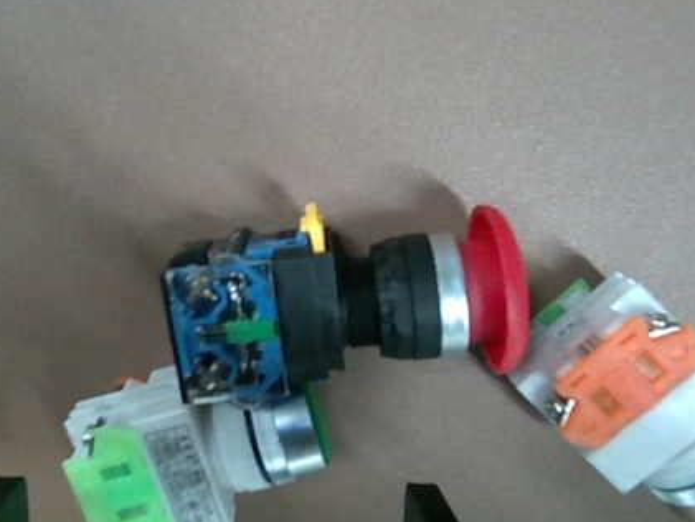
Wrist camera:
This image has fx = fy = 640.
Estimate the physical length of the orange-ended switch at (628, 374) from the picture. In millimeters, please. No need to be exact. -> 35 millimetres
